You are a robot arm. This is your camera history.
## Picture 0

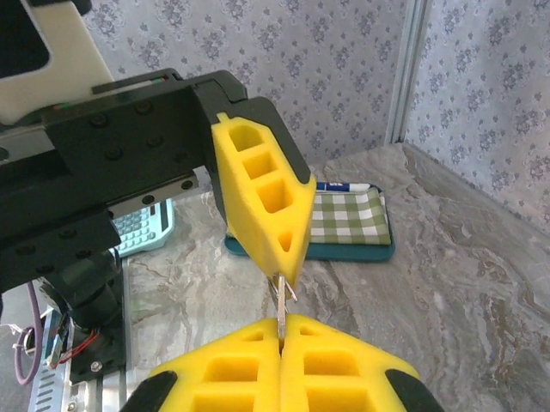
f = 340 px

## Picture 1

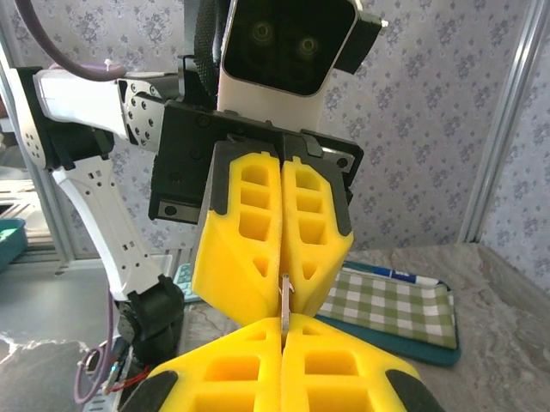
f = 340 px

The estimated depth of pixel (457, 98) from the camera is 29.4 inches.
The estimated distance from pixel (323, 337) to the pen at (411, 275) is 27.4 inches.
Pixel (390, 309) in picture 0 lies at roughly 19.9 inches from the camera.
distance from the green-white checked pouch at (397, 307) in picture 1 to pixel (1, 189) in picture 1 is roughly 49.9 inches
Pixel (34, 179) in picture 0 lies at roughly 4.9 inches from the camera.
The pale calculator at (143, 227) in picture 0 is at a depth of 25.4 inches.
